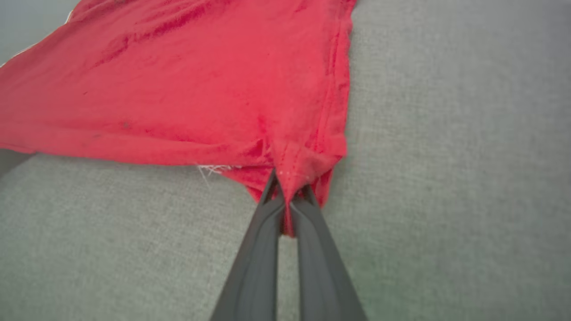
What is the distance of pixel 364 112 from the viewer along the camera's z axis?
0.517 ft

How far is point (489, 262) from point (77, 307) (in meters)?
0.24

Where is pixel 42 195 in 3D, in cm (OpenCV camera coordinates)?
(-19.1, 2.9, 16.3)

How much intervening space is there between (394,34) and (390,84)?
0.223ft

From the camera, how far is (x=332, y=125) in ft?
0.49

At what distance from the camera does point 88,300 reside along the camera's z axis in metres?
0.13

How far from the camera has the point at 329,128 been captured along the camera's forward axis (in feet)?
0.49

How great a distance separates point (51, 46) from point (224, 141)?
1.071 feet

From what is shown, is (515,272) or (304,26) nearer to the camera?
(515,272)

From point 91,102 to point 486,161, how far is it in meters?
0.33

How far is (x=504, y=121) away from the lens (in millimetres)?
144

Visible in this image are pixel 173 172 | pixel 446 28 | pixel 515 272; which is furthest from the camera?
pixel 446 28

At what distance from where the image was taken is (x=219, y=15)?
23.6 cm

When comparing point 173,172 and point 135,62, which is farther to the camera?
point 135,62

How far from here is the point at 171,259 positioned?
0.13 metres

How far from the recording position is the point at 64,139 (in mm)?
185

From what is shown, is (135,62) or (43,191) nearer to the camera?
(43,191)

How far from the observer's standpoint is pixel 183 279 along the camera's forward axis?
4.92 inches

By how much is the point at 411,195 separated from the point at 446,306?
0.06 meters

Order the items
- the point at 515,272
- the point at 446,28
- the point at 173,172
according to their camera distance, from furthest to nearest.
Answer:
the point at 446,28 > the point at 173,172 > the point at 515,272

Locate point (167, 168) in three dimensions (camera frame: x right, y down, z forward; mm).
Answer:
(-85, 7, 158)

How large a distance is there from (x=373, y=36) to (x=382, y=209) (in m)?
0.16

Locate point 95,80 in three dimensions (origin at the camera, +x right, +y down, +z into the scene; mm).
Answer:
(-206, -86, 231)
